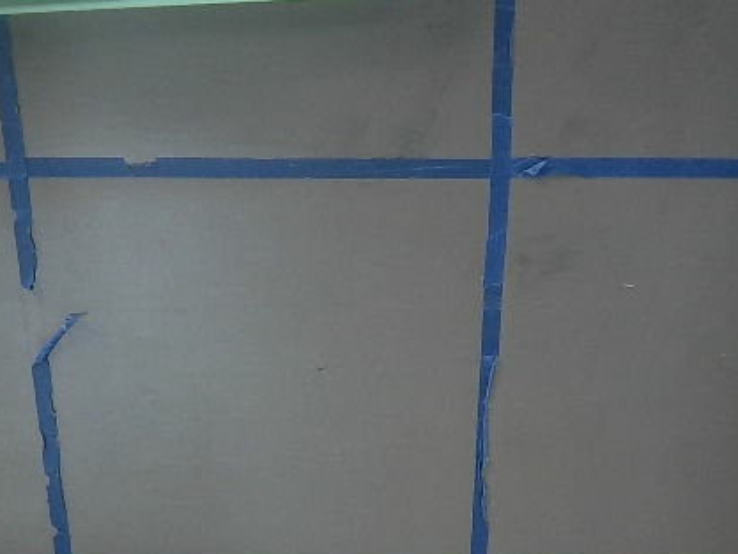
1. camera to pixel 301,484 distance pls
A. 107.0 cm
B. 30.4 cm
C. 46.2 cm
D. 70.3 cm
C
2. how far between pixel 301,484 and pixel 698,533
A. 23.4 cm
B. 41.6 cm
A
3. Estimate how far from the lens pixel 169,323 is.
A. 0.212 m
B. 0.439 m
B
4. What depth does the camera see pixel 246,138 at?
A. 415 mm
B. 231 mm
A
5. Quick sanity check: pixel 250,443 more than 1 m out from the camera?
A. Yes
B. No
B
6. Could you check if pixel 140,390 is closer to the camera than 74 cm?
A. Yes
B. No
A
